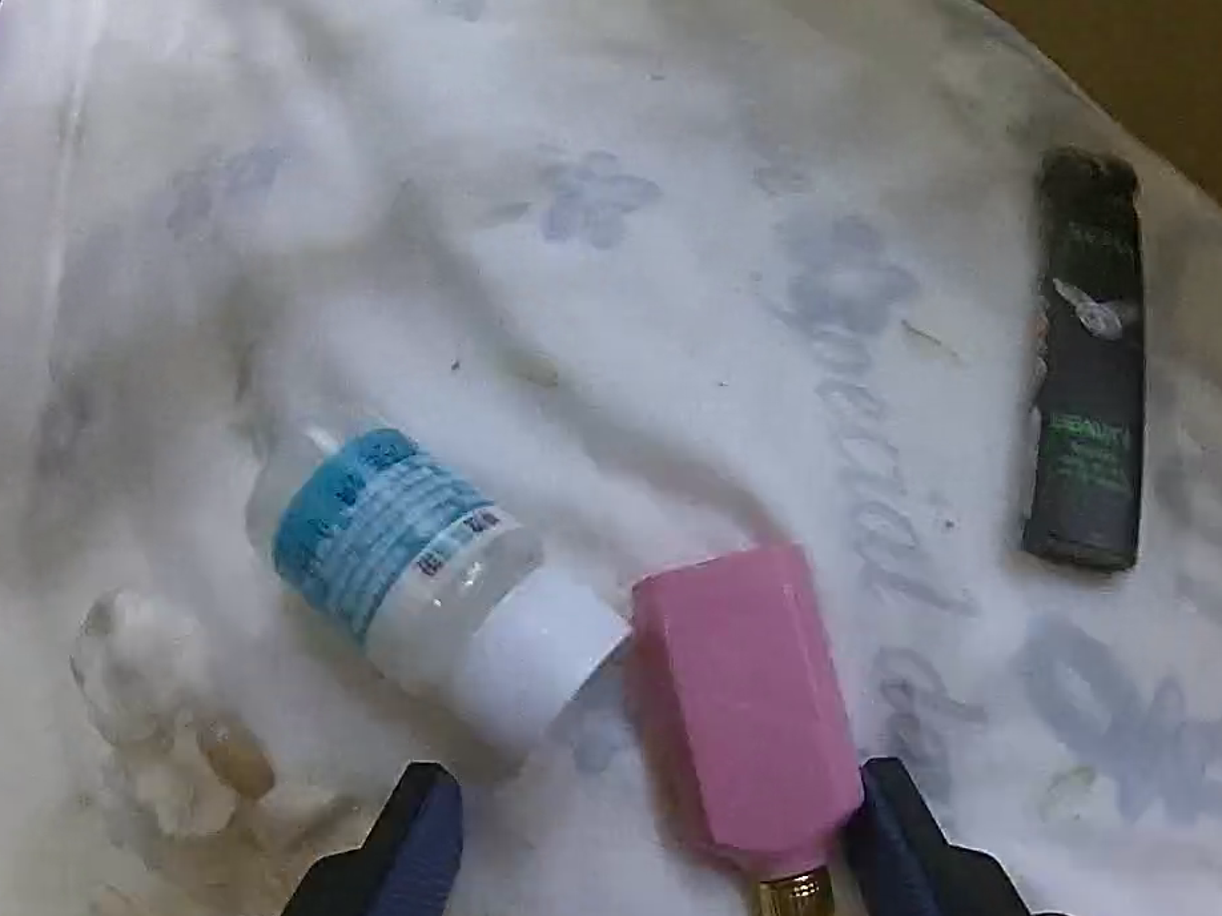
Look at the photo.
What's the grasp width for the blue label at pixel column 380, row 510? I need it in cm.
Approximately 2.7 cm.
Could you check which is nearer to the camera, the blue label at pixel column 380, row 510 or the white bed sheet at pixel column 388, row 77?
The blue label.
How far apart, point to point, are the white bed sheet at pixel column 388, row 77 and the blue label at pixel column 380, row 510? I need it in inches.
Approximately 4.8 in.
